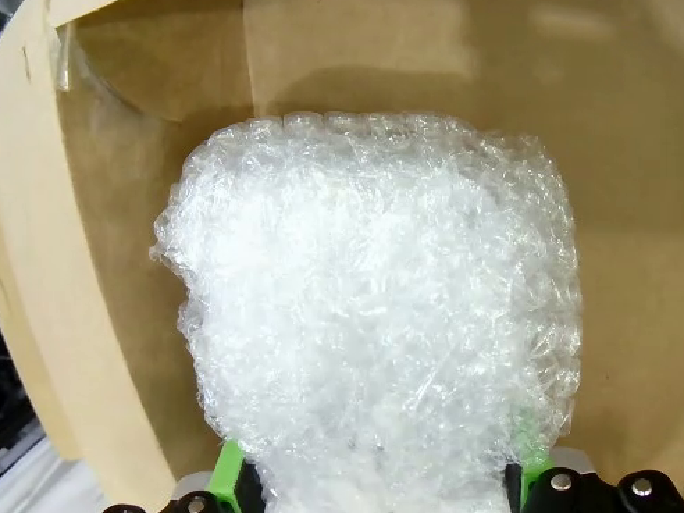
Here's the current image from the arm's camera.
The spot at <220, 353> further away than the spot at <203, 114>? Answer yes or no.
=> No
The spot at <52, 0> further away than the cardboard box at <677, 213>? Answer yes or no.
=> No
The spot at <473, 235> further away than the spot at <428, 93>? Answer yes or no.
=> No
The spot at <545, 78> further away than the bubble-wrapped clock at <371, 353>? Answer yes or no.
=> Yes
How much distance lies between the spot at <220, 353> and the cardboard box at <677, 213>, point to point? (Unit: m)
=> Approx. 0.143 m
